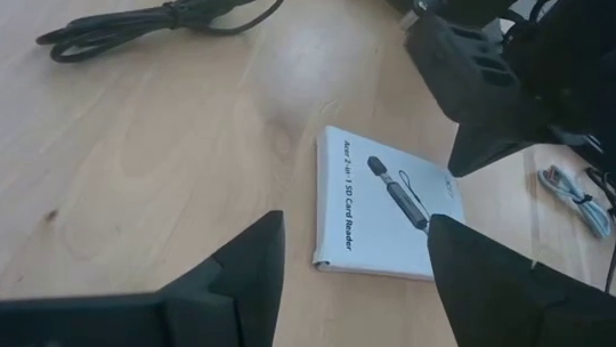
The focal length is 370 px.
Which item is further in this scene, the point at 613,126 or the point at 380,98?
the point at 380,98

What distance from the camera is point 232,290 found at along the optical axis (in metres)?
0.06

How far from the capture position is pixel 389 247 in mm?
214

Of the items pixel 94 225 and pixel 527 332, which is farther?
pixel 94 225

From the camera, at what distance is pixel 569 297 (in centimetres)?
6.3

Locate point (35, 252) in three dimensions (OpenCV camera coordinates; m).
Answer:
(-0.102, 0.030, 0.143)

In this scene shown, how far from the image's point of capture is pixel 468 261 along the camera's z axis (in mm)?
79

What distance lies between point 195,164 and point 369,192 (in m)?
0.10

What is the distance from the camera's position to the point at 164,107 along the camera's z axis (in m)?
0.19

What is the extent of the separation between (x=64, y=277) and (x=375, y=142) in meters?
0.20

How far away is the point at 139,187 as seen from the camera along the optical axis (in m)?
0.17

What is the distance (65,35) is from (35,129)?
0.04m

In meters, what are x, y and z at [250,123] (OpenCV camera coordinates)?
(-0.033, -0.029, 0.215)

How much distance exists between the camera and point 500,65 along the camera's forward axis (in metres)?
0.17

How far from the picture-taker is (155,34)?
0.21m

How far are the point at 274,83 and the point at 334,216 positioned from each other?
0.09 meters

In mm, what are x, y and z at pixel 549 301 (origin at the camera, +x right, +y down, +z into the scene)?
(41, 22, 61)

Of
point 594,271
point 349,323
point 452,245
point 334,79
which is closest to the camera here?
point 452,245

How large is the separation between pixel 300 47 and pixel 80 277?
192mm

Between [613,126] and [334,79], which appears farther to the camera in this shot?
[334,79]

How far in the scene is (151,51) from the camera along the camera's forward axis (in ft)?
0.66

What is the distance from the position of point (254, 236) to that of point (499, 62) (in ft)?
0.51

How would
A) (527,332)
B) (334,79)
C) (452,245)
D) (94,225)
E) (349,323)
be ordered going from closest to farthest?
(527,332), (452,245), (94,225), (349,323), (334,79)
